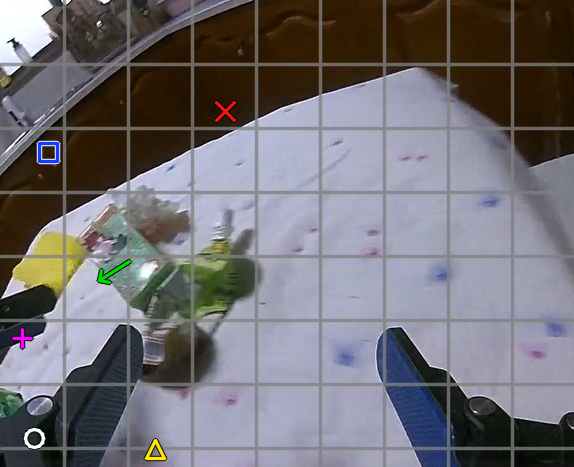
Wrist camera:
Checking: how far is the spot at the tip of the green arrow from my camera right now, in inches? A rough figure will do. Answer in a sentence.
From where the picture was taken, the spot at the tip of the green arrow is about 14 inches away.

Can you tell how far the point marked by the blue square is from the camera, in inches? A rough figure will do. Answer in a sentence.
The point marked by the blue square sits 45 inches from the camera.

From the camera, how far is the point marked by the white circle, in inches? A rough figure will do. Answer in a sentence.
The photo places the point marked by the white circle at a depth of 2 inches.

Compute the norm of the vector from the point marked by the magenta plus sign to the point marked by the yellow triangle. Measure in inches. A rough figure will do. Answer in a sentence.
The vector from the point marked by the magenta plus sign to the point marked by the yellow triangle has a length of 5 inches.

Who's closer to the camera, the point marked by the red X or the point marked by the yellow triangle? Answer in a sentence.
Measured from the camera, the closer of the point marked by the red X and the point marked by the yellow triangle is the point marked by the yellow triangle.

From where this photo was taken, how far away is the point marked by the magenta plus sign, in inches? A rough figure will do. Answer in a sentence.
In this image, the depth of the point marked by the magenta plus sign is roughly 9 inches.

